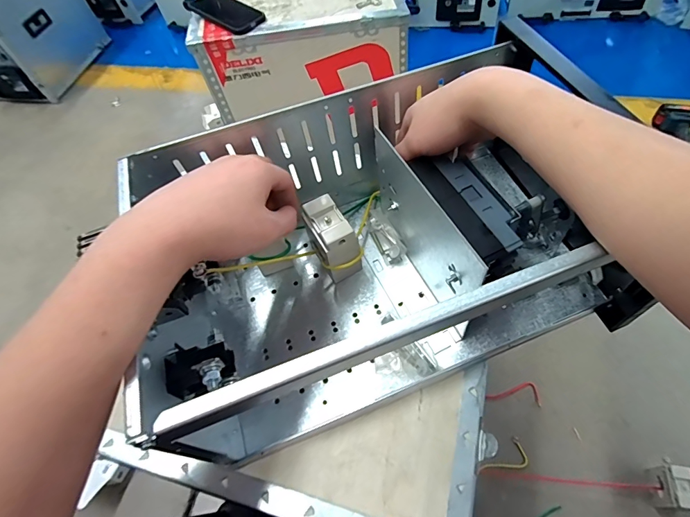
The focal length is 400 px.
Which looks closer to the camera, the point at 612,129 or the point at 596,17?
the point at 612,129

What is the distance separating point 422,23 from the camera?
149.4cm

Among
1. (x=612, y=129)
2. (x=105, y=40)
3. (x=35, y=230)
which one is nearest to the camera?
(x=612, y=129)

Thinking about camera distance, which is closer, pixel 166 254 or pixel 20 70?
pixel 166 254

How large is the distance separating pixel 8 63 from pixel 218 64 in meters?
1.206

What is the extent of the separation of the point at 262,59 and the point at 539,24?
4.246 feet

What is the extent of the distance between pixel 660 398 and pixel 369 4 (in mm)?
987

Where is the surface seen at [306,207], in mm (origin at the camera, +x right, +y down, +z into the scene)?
(-38, -54, 414)

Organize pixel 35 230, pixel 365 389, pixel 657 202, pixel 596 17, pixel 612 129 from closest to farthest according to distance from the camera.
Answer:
1. pixel 657 202
2. pixel 612 129
3. pixel 365 389
4. pixel 35 230
5. pixel 596 17

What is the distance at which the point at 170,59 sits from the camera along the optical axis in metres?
1.615

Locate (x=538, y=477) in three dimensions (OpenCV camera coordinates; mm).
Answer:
(358, 401, 732)

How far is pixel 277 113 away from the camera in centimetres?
37.3

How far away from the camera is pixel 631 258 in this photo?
0.229 m

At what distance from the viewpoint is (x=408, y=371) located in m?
0.391

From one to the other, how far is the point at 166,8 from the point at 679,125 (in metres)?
1.973

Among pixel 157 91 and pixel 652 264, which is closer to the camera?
pixel 652 264

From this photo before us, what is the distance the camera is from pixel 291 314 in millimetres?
447

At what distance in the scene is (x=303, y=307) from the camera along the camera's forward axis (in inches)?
17.68

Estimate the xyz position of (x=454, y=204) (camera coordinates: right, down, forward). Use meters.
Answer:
(0.102, -0.050, 0.354)

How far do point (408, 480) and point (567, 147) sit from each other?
0.302 metres

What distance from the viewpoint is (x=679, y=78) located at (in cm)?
134.2

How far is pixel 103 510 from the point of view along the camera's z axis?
78.2 cm

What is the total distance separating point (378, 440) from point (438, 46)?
1.584 metres
